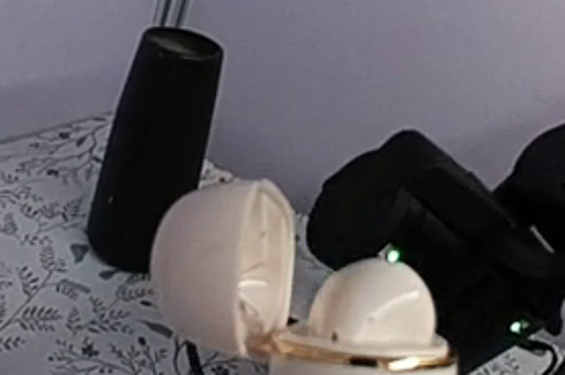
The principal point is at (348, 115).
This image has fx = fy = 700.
Express the location of the tall black cylinder relative to the camera as a 3D vector in metres, with the axes being x right, y down, z forward.
(-0.143, -0.022, 0.552)
